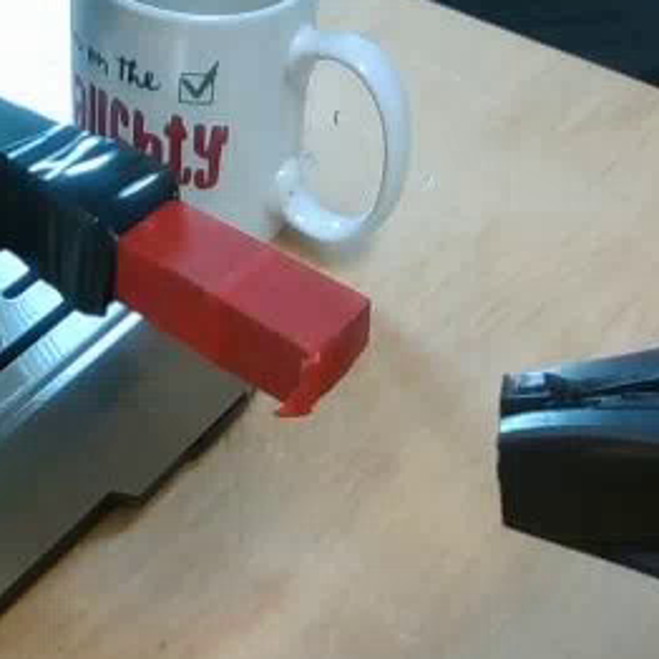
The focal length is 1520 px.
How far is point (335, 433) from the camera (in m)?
0.481
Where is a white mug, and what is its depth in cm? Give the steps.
Position in the image: (197, 44)
Edge pixels: (74, 70), (396, 70)
Span in pixels = 396 − 74 = 322 px
Actual span ≈ 10.5 cm
Distance = focal length × actual span / span in pixels = 1520 × 10.5 / 322 = 49.6 cm
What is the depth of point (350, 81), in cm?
62.6
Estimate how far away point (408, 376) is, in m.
0.503
